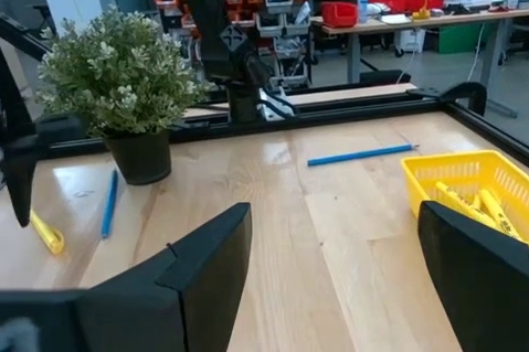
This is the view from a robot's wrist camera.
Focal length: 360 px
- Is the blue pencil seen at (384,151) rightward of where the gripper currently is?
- Yes
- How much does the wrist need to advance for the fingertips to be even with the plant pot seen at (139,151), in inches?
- 13.0 in
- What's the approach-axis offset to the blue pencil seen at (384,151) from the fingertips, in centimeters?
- 40.7 cm
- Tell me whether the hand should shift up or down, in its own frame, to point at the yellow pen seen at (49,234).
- Down
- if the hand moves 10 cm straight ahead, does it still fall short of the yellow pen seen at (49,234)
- Yes
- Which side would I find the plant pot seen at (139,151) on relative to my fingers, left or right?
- Left
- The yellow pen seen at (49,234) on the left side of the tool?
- Yes
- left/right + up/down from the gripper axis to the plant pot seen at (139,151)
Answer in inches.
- 8.6 in to the left; 4.0 in down
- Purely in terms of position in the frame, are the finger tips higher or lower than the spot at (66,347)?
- Higher
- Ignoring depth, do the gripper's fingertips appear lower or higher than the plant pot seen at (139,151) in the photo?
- Lower
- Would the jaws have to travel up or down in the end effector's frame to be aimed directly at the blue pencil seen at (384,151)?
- Down
